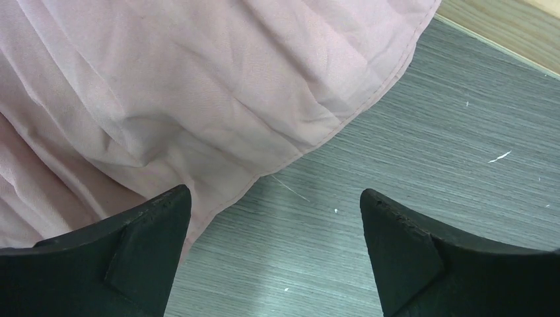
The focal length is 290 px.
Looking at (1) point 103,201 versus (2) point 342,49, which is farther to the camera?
(1) point 103,201

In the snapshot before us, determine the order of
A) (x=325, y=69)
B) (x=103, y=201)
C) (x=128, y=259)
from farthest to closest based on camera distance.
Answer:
1. (x=103, y=201)
2. (x=325, y=69)
3. (x=128, y=259)

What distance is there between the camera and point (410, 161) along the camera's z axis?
0.243 m

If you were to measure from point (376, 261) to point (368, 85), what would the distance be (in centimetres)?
8.4

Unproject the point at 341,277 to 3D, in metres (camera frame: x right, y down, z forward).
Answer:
(0.049, 0.093, 0.227)

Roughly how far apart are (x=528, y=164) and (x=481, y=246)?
0.260 meters

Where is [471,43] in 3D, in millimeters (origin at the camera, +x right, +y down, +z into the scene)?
(178, -108, 262)

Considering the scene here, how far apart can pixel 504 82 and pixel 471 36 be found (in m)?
0.053

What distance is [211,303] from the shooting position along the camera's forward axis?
214 millimetres

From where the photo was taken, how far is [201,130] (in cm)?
12.2

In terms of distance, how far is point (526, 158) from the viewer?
10.07 inches

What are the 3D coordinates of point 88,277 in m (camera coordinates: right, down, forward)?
(-0.046, 0.028, 0.068)

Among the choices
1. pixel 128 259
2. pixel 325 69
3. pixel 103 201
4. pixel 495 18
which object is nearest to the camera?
pixel 128 259

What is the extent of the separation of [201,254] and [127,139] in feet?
0.392

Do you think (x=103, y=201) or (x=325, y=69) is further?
(x=103, y=201)

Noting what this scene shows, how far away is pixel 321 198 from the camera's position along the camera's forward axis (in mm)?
232

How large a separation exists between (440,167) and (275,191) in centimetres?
14.5

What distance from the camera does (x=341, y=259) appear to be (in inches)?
8.99

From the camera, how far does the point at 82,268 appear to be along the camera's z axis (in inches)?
2.61

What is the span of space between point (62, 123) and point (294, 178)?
0.155 metres

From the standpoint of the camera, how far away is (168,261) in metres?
0.115

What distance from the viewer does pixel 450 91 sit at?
0.255 meters

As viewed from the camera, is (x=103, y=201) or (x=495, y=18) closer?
(x=103, y=201)
